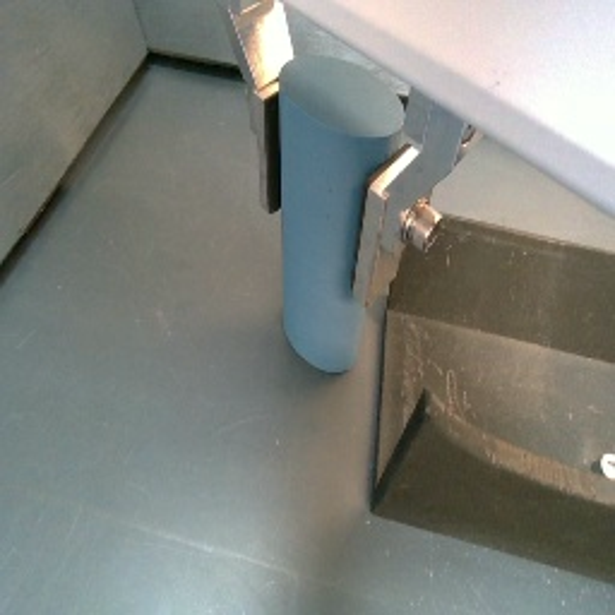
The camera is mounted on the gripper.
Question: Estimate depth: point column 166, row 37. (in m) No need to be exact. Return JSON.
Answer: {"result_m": 0.30}

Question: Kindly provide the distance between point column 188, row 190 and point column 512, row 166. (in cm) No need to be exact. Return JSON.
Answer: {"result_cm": 22}

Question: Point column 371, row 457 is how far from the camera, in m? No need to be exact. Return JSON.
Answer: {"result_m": 0.17}

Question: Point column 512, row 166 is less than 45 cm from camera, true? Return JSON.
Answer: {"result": true}

